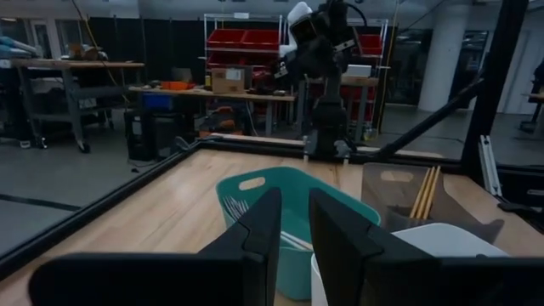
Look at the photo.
What distance along the pointing axis separates the jaws from the teal tray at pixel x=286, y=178 (centimetres)? 34.9 centimetres
